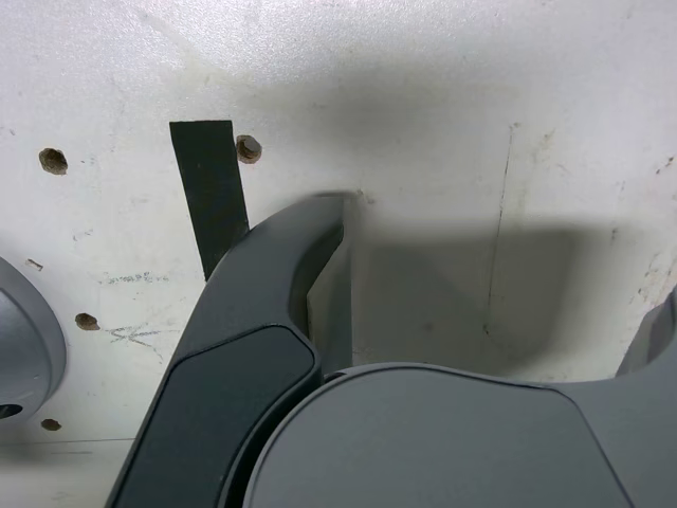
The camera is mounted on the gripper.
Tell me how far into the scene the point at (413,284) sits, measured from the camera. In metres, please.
Depth: 0.161 m.
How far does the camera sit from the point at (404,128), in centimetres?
Somewhere near 13.1 cm.
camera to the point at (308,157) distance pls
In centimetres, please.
Approximately 13.4 cm.
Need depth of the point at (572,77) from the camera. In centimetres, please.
The camera is 12.5 cm from the point at (572,77).
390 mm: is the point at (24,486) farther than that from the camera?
No.
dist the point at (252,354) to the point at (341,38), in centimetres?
My estimate is 9.3 cm.
